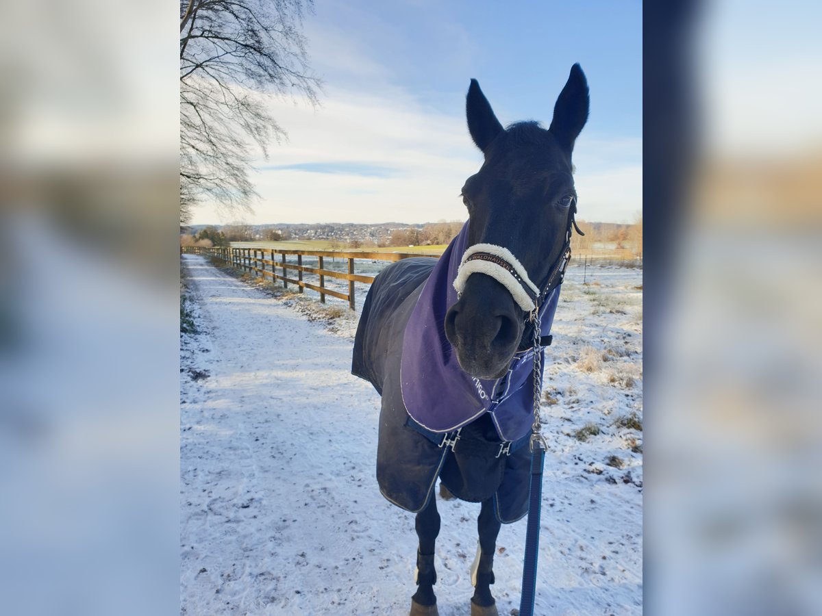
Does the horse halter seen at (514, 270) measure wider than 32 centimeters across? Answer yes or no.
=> no
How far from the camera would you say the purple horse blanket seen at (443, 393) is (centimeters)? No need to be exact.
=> 157 centimeters
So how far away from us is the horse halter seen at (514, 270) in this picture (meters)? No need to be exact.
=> 1.23 meters
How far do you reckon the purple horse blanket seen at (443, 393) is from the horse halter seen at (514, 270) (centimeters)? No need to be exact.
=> 52 centimeters
